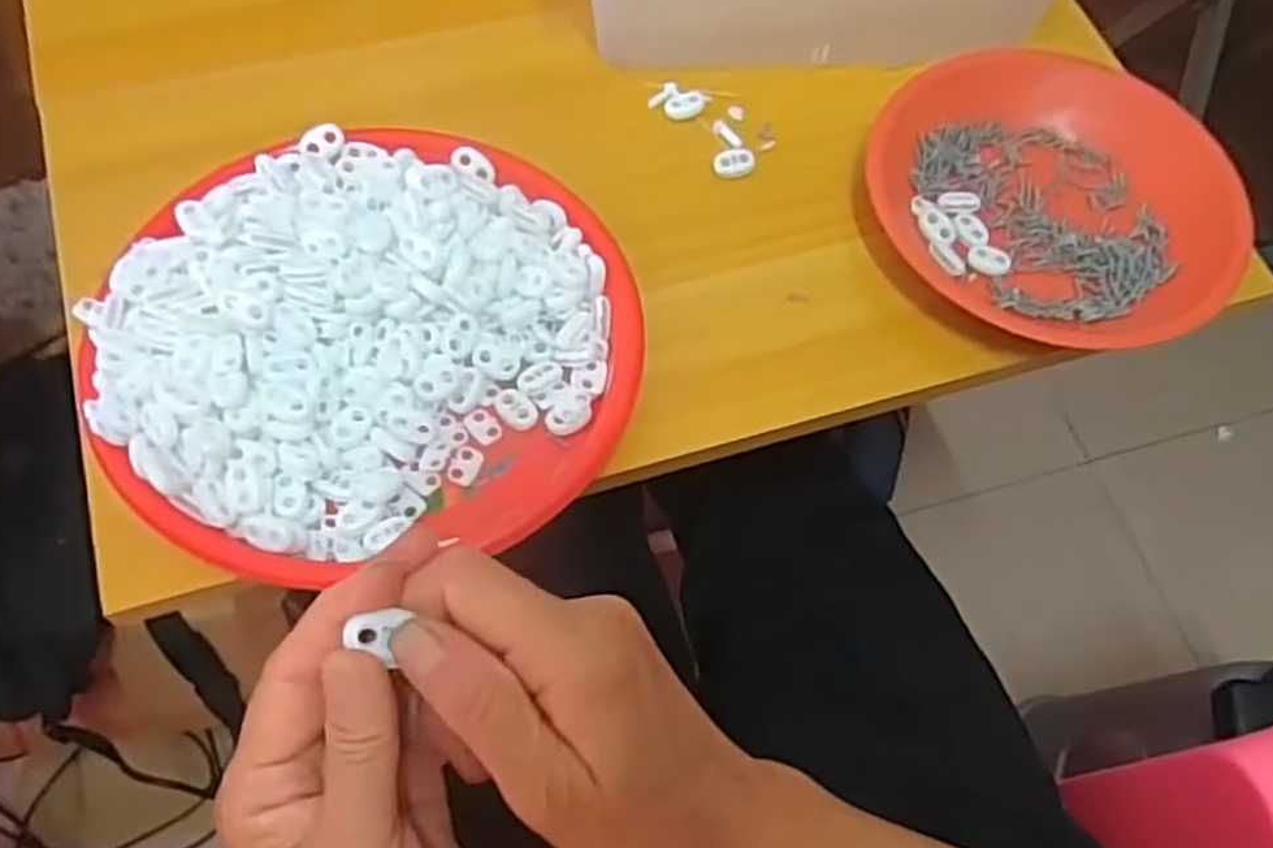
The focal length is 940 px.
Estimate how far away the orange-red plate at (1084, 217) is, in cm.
50.5
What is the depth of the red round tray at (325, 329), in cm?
43.9
